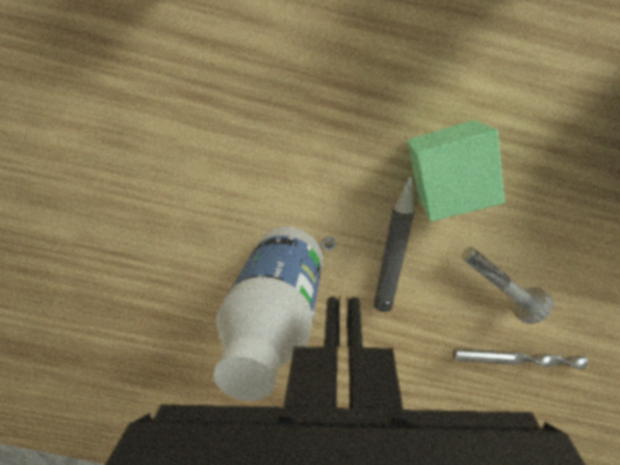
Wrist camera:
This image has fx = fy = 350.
left-right and up-down from the gripper axis to the spot at pixel (x=218, y=139):
87 millimetres to the left, then 57 millimetres up
gripper nearer the nut vs the bottle:
the bottle
horizontal and vertical end effector correction for the spot at pixel (x=384, y=68):
23 millimetres to the right, then 101 millimetres up
the block near (x=457, y=169) forward distance from tips along the approach axis:
60 millimetres
claw tip to the marker distance:
95 millimetres
the bolt L/R of the fingertips:
right
